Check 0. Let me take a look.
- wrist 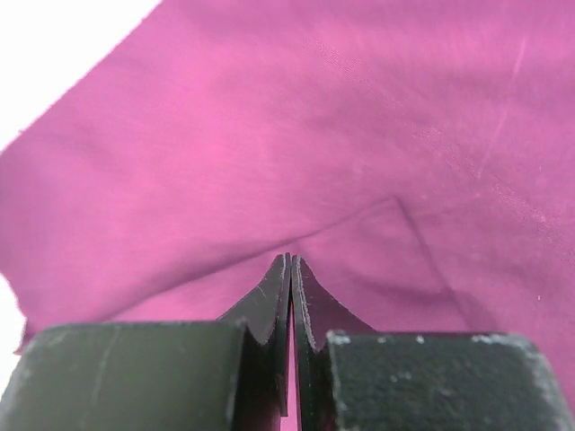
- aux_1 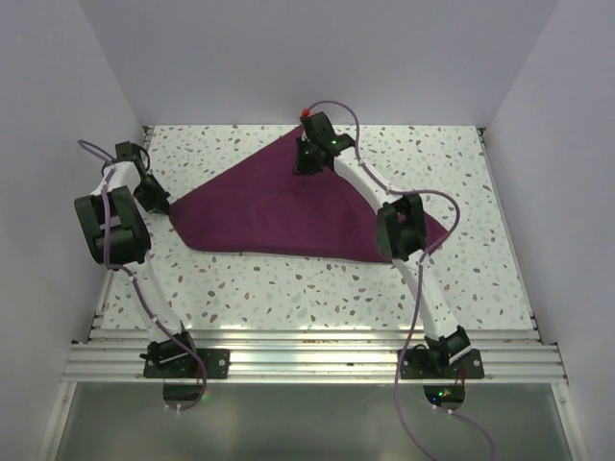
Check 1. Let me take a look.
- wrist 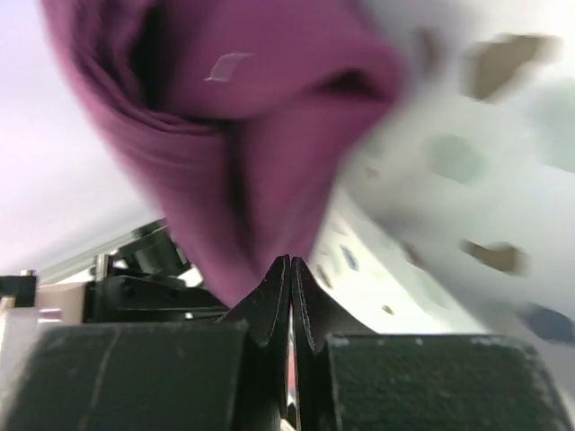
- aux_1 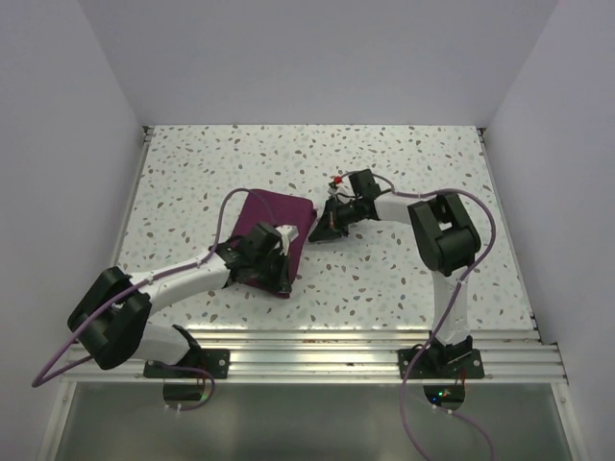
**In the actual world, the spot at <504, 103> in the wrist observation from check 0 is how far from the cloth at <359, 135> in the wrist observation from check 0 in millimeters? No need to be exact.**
69 mm

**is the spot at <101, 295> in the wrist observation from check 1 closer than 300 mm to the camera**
yep

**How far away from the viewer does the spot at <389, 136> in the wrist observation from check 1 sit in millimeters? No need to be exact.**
117 mm

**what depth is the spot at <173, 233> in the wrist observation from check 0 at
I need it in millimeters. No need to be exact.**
259 mm

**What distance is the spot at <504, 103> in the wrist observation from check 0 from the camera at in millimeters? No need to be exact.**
161 mm

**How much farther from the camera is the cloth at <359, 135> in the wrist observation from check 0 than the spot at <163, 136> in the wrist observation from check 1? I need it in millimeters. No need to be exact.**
70 mm

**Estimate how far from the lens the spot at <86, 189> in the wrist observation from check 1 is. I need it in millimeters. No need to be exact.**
724 mm

